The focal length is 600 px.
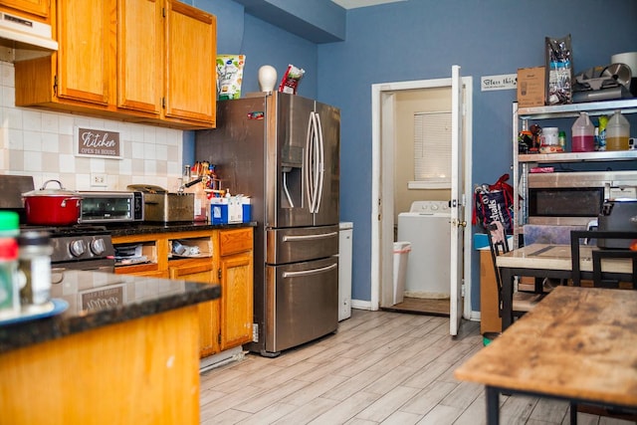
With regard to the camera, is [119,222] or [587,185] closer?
[119,222]

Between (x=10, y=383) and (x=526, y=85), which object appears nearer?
(x=10, y=383)

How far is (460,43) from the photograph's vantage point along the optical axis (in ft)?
17.3

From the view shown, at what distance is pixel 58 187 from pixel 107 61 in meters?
0.75

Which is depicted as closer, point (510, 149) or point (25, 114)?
point (25, 114)

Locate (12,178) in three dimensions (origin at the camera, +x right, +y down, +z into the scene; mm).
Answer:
(-1537, -170, 3029)

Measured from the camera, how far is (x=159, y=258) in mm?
3285

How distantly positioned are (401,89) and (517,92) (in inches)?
44.6

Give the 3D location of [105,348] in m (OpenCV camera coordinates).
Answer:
(-0.42, 0.27, 1.19)

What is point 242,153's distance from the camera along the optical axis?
4.09m

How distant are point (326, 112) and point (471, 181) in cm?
154

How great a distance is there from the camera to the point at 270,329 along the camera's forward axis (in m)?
3.97

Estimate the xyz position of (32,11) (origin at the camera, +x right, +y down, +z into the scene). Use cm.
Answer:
(-135, -95, 285)

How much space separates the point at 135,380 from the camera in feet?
4.17

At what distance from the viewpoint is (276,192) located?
13.1 feet

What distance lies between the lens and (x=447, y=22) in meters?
5.33

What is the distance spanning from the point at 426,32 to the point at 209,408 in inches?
152

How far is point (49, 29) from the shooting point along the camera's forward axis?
289cm

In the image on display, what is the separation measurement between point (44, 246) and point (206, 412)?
7.01 feet

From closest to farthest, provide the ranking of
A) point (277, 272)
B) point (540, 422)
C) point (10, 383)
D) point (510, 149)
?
point (10, 383)
point (540, 422)
point (277, 272)
point (510, 149)

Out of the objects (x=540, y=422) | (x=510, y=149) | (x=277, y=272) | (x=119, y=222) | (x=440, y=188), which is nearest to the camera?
(x=540, y=422)

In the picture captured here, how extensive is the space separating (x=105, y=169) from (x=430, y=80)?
3.04 meters

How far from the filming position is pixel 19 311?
1001mm
